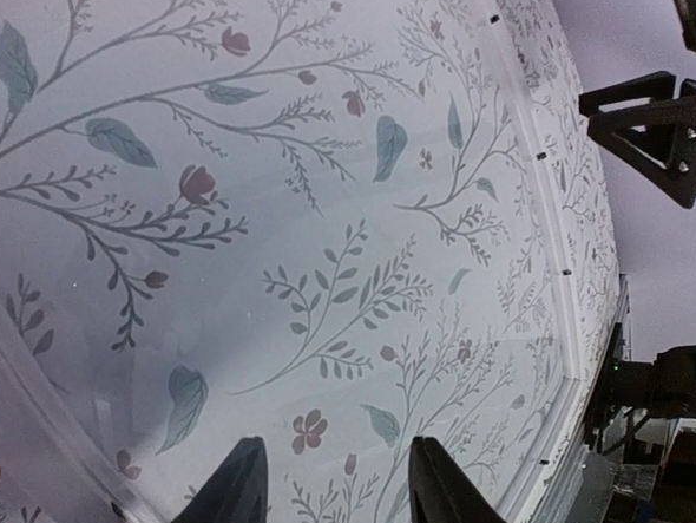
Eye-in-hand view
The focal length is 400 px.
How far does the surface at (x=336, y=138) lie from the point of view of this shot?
About 14.9 centimetres.

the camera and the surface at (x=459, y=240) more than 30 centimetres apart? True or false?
False.

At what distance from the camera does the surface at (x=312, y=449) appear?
About 13.8 centimetres.

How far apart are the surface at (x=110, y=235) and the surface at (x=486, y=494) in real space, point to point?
About 26.8 centimetres.

